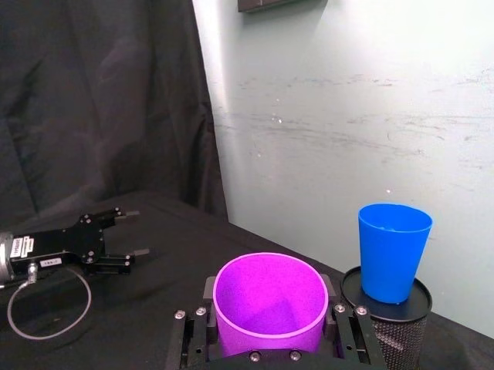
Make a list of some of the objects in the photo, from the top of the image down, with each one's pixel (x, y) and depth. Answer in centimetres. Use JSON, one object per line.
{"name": "blue cup", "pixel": [393, 237], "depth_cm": 25.7}
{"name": "black mesh container", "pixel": [400, 328], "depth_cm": 26.7}

